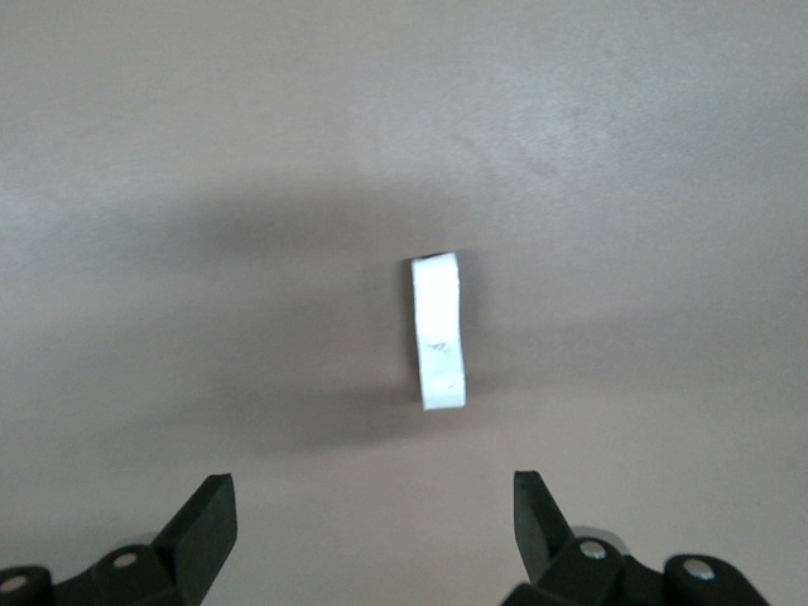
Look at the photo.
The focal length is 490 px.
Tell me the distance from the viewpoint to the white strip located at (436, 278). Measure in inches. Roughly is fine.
approx. 8 in

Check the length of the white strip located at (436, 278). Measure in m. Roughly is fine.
approx. 0.07 m

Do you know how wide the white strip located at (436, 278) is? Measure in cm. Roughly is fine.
approx. 2 cm

